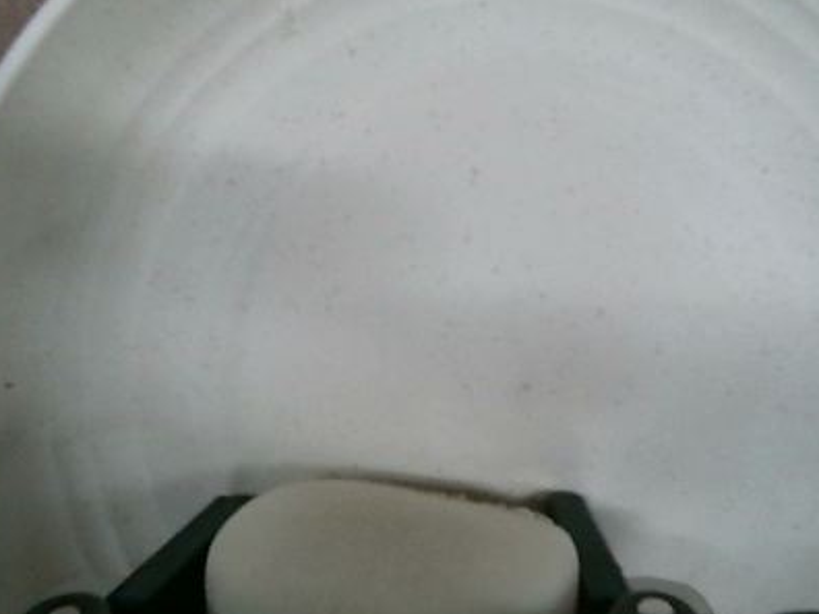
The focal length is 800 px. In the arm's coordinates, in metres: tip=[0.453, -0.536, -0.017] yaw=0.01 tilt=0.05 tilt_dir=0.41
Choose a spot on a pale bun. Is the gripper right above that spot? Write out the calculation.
Pale bun: pixel (389, 590)
Going straight down, the gripper lands at: (396, 559)
Offset right in the picture ≈ 0.000 m
Offset up in the picture ≈ 0.017 m, after correcting for the viewing angle (in raw pixels, the point is below the landing spot)
Picture right, in the arm's axes = (cos(yaw), sin(yaw)) = (cos(0.01), sin(0.01)) = (1.000, 0.010)
Picture up, in the arm's axes = (-sin(yaw), cos(yaw)) = (-0.010, 1.000)
Move = offset right × picture right + offset up × picture up = 0.000 × (1.000, 0.010) + 0.017 × (-0.010, 1.000) = (0.000, 0.017) m
Target = tip + move = (0.453, -0.536) + (0.000, 0.017) = (0.453, -0.519) m
Distance to move = √(0.000² + 0.017²) = 0.017 m
Lined up (within 0.02 m)? 0.017 < 0.02, so yes
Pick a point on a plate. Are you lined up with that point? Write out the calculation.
Plate: pixel (503, 166)
Going straight down, the gripper lands at: (396, 559)
Offset right in the picture ≈ 0.021 m
Offset up in the picture ≈ 0.080 m
Picture right, in the arm's axes = (cos(yaw), sin(yaw)) = (cos(0.01), sin(0.01)) = (1.000, 0.010)
Picture up, in the arm's axes = (-sin(yaw), cos(yaw)) = (-0.010, 1.000)
Move = offset right × picture right + offset up × picture up = 0.021 × (1.000, 0.010) + 0.080 × (-0.010, 1.000) = (0.020, 0.080) m
Target = tip + move = (0.453, -0.536) + (0.020, 0.080) = (0.473, -0.456) m
Distance to move = √(0.020² + 0.080²) = 0.082 m
Lined up (within 0.02 m)? 0.082 ≥ 0.02, so no
